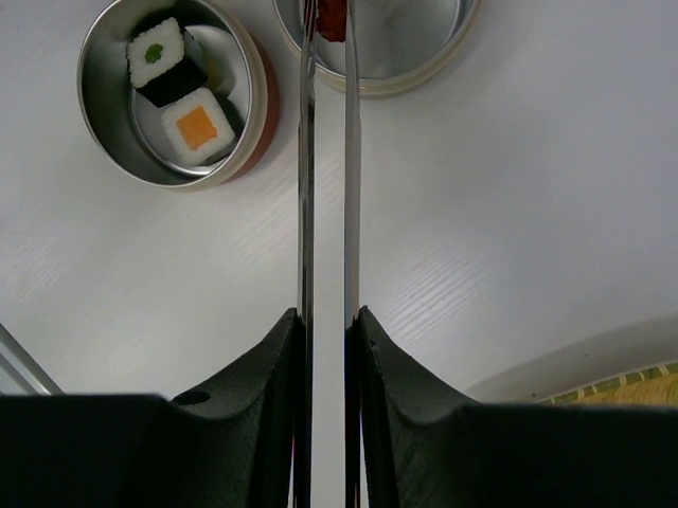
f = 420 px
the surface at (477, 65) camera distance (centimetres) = 25.9
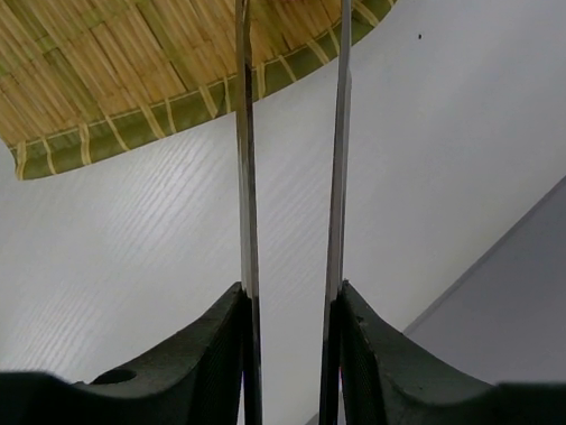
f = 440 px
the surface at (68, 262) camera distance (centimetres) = 25.7
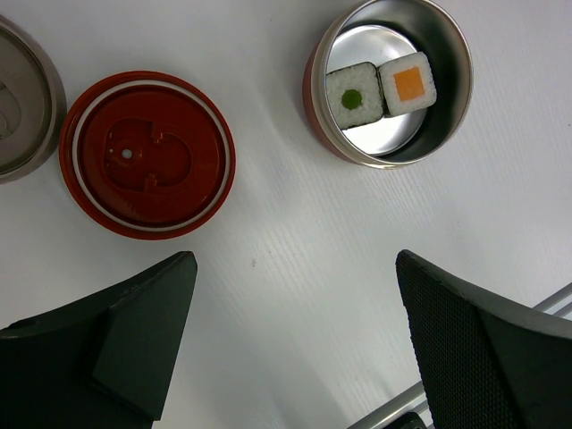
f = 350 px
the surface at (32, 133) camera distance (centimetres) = 23.0
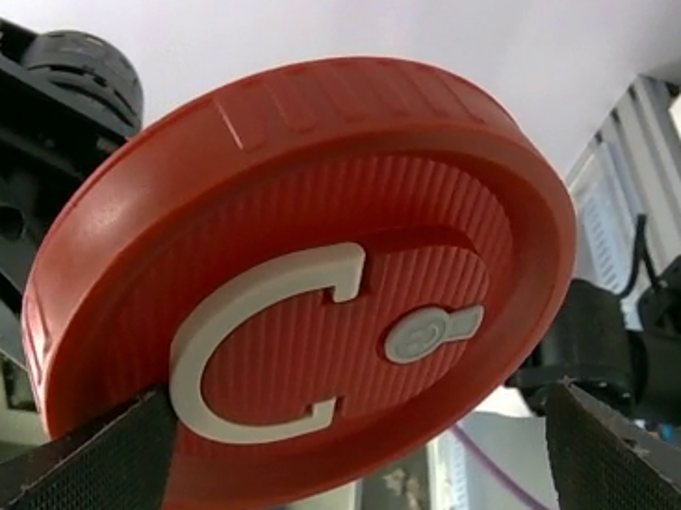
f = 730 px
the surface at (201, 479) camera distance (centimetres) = 16.6
